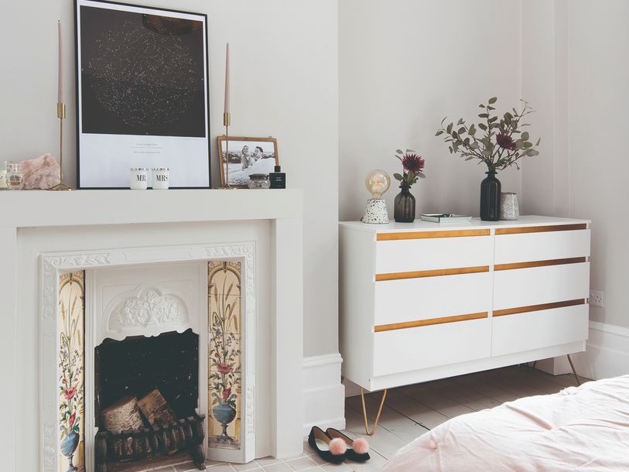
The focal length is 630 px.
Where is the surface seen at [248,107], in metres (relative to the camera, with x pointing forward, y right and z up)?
(2.69, -0.28, 0.55)

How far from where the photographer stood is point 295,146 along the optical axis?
2798 mm

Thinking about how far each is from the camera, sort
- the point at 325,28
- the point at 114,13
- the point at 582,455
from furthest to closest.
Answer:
the point at 325,28, the point at 114,13, the point at 582,455

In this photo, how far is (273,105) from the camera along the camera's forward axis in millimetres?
2740

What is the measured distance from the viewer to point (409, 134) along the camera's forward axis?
3.46m

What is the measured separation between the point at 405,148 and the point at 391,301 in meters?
1.05

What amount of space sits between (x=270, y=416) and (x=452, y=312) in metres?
0.95

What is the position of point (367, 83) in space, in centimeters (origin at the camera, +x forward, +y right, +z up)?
(332, 28, 81)

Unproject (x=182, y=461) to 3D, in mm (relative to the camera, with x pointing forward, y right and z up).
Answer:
(2583, -537, -921)

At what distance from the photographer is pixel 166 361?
2.64 metres

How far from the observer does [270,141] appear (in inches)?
107

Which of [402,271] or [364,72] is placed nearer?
[402,271]

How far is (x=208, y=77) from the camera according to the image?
259cm

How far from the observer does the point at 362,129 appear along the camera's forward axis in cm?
331

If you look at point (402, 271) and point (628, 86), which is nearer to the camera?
point (402, 271)

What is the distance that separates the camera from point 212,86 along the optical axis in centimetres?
262

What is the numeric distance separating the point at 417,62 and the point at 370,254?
1331 millimetres

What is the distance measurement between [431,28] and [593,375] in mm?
2154

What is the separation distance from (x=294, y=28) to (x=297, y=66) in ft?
0.54

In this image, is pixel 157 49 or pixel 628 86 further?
pixel 628 86

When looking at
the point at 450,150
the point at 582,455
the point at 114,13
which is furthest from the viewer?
the point at 450,150

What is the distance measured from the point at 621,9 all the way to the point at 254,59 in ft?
6.64

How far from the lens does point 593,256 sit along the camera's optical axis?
3524 mm
